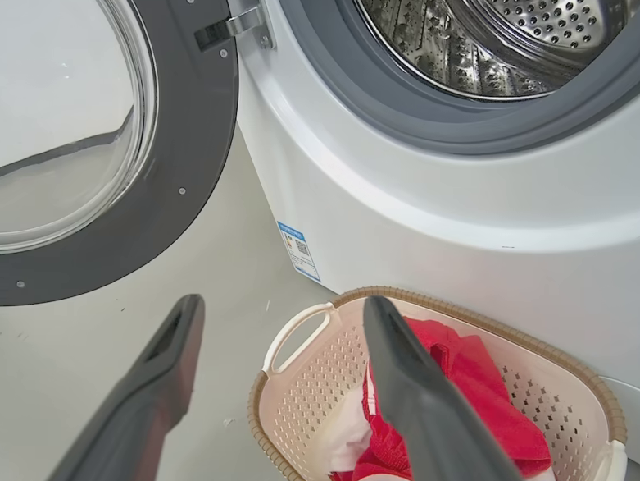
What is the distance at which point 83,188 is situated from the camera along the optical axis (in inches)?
15.24

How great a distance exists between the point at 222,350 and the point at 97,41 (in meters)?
0.46

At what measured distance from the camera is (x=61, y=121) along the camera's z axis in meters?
0.36

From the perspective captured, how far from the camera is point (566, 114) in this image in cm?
26.5

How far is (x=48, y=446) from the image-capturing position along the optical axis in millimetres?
546

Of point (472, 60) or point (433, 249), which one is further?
point (472, 60)

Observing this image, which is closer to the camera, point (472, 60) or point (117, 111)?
point (117, 111)

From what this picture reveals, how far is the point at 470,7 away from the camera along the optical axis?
21.79 inches

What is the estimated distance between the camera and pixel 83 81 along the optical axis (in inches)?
13.85

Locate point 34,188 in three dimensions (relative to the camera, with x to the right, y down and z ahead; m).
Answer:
(-0.286, -0.052, 0.366)

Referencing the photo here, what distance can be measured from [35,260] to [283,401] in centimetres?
30.3

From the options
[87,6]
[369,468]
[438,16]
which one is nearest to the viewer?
[87,6]

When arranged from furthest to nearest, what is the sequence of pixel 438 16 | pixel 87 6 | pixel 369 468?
pixel 438 16, pixel 369 468, pixel 87 6

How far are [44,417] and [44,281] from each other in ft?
1.12

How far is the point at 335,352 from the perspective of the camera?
1.556 ft

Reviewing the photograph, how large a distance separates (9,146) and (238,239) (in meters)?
0.53

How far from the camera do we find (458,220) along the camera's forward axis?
384 millimetres

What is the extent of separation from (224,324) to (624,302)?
53.8cm

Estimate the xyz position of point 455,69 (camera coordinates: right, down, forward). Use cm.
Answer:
(16.6, -21.4, 52.0)

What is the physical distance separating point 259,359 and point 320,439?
0.17 meters

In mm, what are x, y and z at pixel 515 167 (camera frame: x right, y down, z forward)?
(144, -55, 315)

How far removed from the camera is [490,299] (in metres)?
0.40
